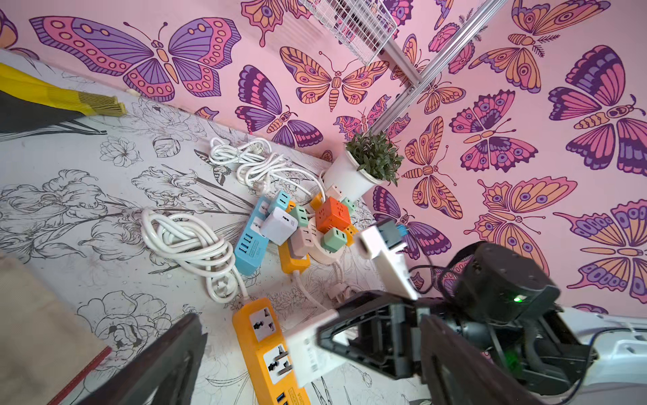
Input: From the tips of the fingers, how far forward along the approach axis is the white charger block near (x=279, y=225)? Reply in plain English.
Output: In the pointing direction, the distance still to close between the jaws and the white charger block near (x=279, y=225) is 269 millimetres.
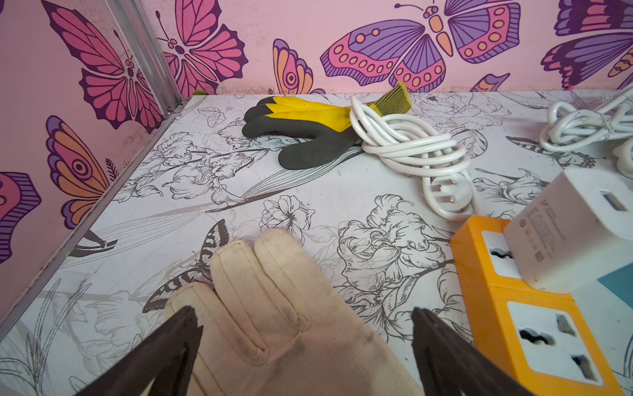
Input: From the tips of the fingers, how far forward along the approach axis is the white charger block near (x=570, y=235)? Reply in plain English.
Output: In the pointing direction, the distance still to close between the jaws and the white charger block near (x=570, y=235) is 36 millimetres.
